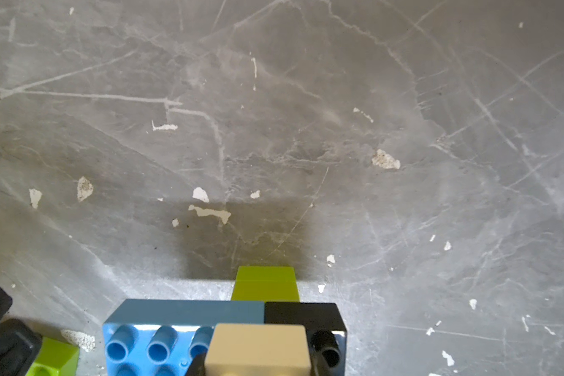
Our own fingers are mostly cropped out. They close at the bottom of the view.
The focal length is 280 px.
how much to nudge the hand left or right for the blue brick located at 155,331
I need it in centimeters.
4.0 centimeters left

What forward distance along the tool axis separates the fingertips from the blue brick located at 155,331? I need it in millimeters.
around 16 millimeters

